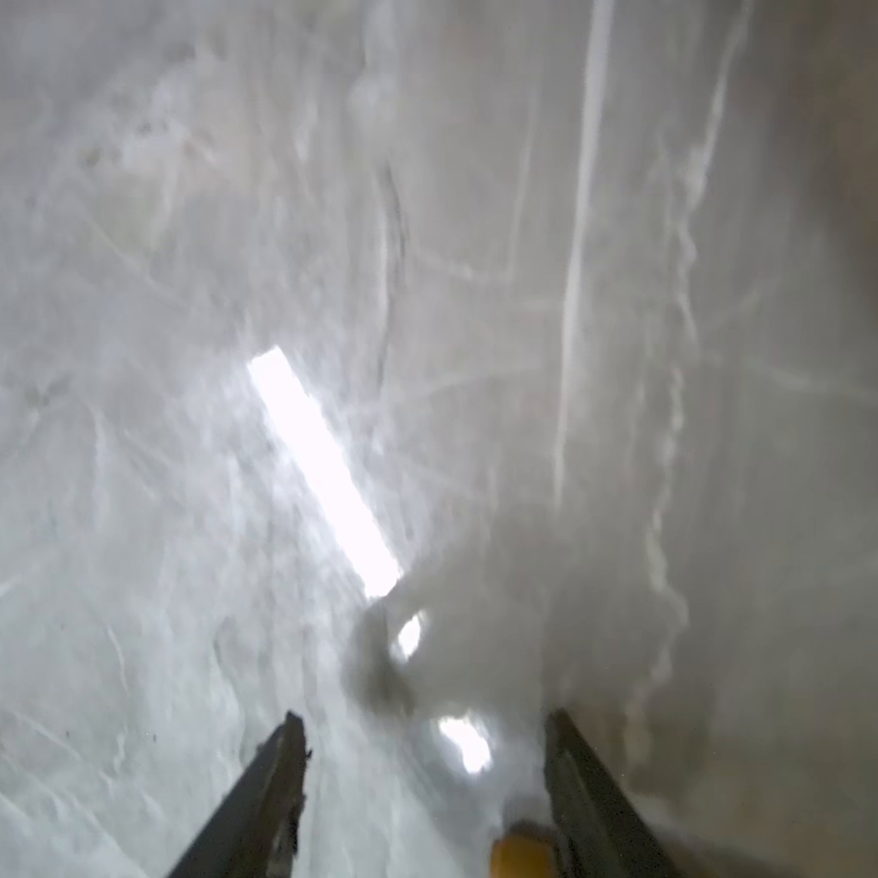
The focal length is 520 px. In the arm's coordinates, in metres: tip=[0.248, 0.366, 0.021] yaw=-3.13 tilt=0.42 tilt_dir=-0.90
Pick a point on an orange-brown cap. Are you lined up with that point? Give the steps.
Orange-brown cap: at (521, 877)
Where the gripper would land: (428, 716)
Gap right in the picture ≈ 0.019 m
Gap up in the picture ≈ -0.024 m
Picture right, in the arm's axes = (cos(yaw), sin(yaw)) = (cos(-3.13), sin(-3.13)) = (-1.000, -0.012)
Picture up, in the arm's axes = (-sin(yaw), cos(yaw)) = (0.012, -1.000)
Move = gap right * picture right + gap up * picture up = 0.019 * (-1.000, -0.012) + (-0.024) * (0.012, -1.000) = (-0.019, 0.024) m
New position = tip + move = (0.248, 0.366) + (-0.019, 0.024) = (0.229, 0.390) m
Distance to move = sqrt((-0.019)^2 + 0.024^2) = 0.031 m
Lined up (within 0.02 m)? 0.031 >= 0.02, so no
